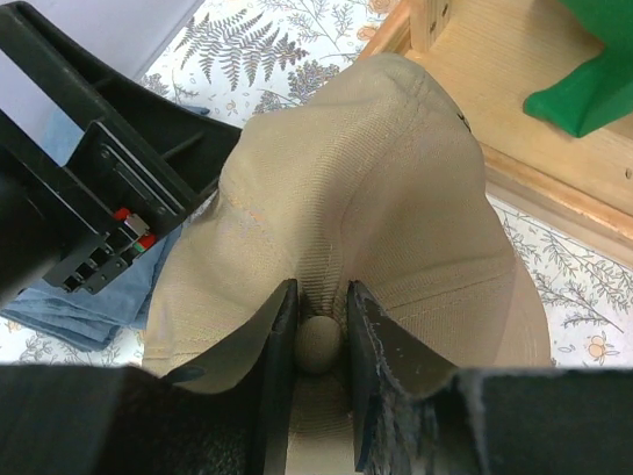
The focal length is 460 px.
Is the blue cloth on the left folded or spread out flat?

The blue cloth looks folded, with layers stacked on each other.

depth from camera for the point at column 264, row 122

Around 192 mm.

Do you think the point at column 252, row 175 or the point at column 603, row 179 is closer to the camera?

It's the point at column 252, row 175.

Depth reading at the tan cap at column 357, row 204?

Close to 158 mm.

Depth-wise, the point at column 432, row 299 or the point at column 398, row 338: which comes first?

Looks like the point at column 398, row 338.

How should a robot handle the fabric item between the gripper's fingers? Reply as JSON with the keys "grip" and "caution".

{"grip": "pinch a fold of the fabric gently between the fingers", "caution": "lift slowly so the soft fabric does not slip or snag"}

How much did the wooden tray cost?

Can't tell from the photo.

